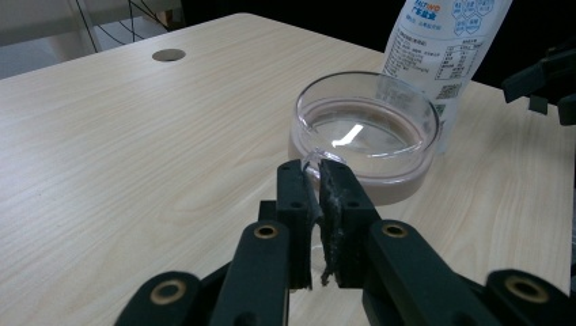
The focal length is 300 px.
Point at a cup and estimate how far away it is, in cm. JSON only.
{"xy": [367, 122], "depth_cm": 18.2}
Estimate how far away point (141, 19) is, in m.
1.48
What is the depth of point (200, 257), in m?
0.20
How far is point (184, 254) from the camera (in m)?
0.20
